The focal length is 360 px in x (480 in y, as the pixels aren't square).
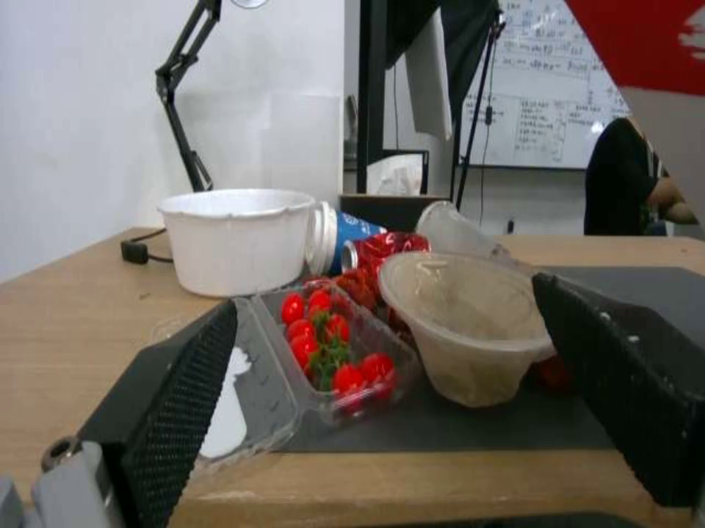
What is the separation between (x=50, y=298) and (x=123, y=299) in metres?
0.096

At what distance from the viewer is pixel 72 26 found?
72.2cm

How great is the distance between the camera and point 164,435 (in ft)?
0.249

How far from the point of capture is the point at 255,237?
0.449 metres

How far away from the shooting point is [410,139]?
2634 millimetres

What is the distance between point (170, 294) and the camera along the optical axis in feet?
1.570

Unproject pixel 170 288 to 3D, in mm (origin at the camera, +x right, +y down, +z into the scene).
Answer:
(-261, 20, 500)

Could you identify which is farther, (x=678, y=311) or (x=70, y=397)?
(x=678, y=311)

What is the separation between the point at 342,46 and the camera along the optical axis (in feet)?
2.499

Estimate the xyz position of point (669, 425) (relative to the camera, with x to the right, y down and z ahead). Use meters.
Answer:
(0.058, 0.022, 0.066)

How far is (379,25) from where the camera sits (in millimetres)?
881

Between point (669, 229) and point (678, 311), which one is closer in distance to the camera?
point (678, 311)

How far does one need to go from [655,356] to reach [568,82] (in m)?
3.016

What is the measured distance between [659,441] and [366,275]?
15.59 inches

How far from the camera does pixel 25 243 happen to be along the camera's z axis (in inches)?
31.80

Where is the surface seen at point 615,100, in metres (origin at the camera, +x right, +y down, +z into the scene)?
(1.880, -0.927, 2.562)

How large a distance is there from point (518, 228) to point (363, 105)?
2.397 metres

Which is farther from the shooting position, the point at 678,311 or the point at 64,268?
the point at 64,268

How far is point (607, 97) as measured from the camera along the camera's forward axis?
2.564 meters

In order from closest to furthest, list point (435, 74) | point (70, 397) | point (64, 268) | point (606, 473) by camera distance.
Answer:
point (606, 473), point (70, 397), point (64, 268), point (435, 74)

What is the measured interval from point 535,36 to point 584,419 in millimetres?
2728

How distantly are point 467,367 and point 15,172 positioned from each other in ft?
3.306

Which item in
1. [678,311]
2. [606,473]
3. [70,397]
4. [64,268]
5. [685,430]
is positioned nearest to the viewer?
[685,430]
